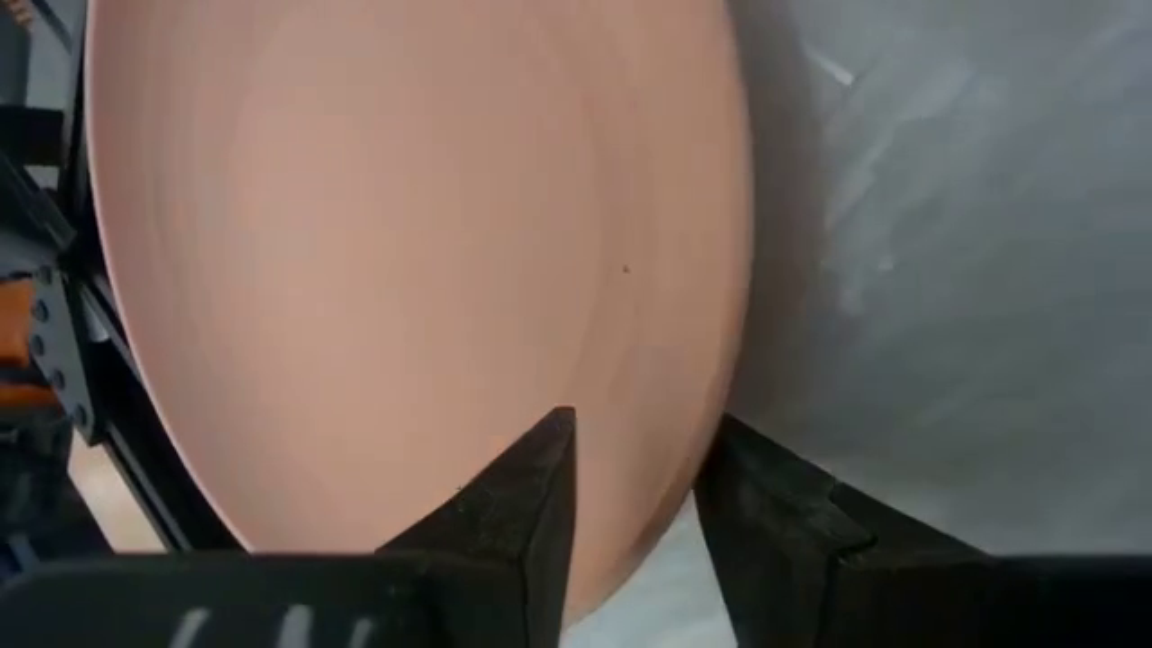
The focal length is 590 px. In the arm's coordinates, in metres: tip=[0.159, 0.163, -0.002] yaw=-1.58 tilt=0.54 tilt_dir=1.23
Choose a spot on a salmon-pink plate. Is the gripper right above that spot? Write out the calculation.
Salmon-pink plate: at (414, 234)
Spot straight below the gripper: (634, 430)
Gap right in the image ≈ -0.067 m
Gap up in the image ≈ 0.036 m
Image right, in the arm's axes = (cos(yaw), sin(yaw)) = (cos(-1.58), sin(-1.58)) = (-0.009, -1.000)
Image up, in the arm's axes = (-sin(yaw), cos(yaw)) = (1.000, -0.009)
Move = gap right × image right + gap up × image up = -0.067 × (-0.009, -1.000) + 0.036 × (1.000, -0.009) = (0.037, 0.067) m
Target = tip + move = (0.159, 0.163) + (0.037, 0.067) = (0.196, 0.230) m
Distance to move = √(0.037² + 0.067²) = 0.077 m
Lined up (within 0.02 m)? 0.077 ≥ 0.02, so no
